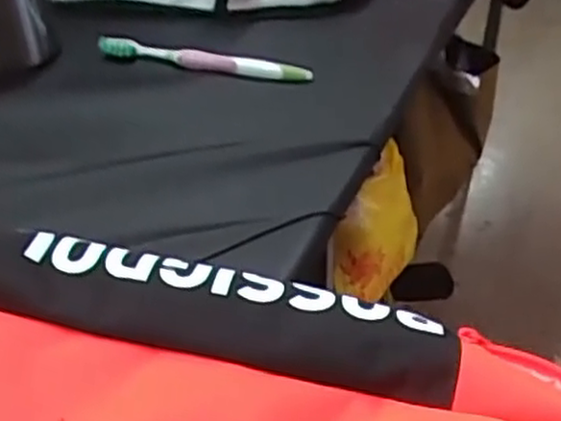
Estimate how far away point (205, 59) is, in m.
0.625
